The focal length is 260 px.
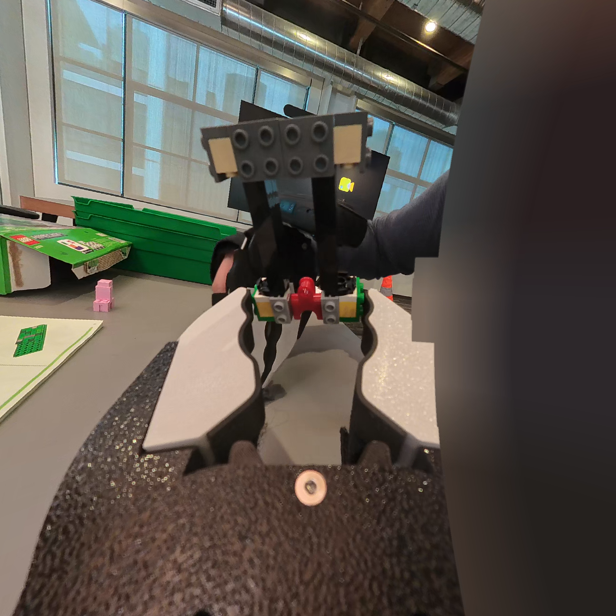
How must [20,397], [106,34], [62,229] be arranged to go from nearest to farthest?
[20,397] → [62,229] → [106,34]

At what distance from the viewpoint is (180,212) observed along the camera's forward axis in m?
3.635

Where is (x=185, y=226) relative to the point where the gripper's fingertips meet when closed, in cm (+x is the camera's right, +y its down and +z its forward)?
(-24.9, -15.8, 38.3)

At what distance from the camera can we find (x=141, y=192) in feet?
11.458

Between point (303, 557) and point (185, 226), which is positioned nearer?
point (303, 557)

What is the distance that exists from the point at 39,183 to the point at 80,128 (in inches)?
33.06

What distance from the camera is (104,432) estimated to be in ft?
0.206

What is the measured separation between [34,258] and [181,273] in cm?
23.8

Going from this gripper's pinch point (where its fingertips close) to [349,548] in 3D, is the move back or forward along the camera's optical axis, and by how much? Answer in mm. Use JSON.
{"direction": "back", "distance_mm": 102}

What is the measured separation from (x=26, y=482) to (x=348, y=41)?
4637 millimetres

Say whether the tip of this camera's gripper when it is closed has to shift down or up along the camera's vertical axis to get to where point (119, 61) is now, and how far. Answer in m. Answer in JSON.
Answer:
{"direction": "up", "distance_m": 2.896}

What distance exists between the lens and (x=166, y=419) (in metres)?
0.066

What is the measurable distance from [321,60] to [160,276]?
146.33 inches

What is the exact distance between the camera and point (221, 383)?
0.247 ft

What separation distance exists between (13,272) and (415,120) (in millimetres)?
5071

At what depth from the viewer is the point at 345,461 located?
0.197 metres

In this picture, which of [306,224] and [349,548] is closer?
[349,548]

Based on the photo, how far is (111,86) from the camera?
309.2 centimetres

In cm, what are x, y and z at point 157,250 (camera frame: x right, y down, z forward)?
(-31.5, -12.1, 54.0)

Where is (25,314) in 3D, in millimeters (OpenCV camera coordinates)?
(-326, 7, 298)

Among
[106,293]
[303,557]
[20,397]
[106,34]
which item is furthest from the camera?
[106,34]

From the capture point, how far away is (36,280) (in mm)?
348

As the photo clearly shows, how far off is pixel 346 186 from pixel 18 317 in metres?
3.883

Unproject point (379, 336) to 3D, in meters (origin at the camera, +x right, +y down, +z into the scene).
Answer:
(0.026, 0.010, 0.094)

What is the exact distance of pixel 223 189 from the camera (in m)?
3.726

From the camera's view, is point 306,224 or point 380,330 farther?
point 306,224

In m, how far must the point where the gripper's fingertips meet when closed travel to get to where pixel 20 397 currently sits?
0.221
